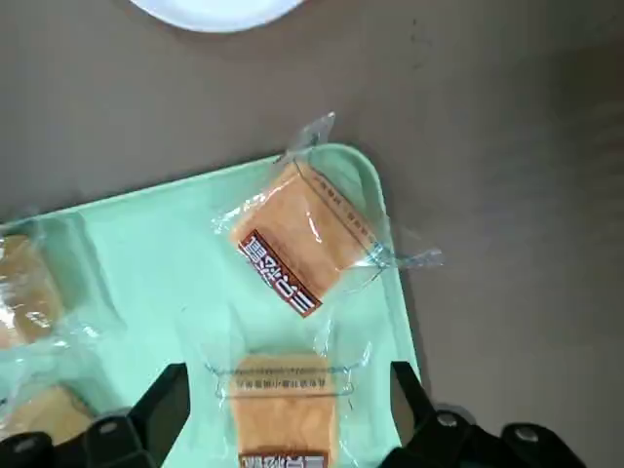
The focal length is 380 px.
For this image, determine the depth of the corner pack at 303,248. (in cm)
23.3cm.

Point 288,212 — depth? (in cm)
23.1cm.

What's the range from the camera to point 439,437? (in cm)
9.2cm.

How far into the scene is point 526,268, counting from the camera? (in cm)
28.4cm.

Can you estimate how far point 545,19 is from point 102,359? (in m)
0.415m.

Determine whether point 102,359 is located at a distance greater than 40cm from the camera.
No.

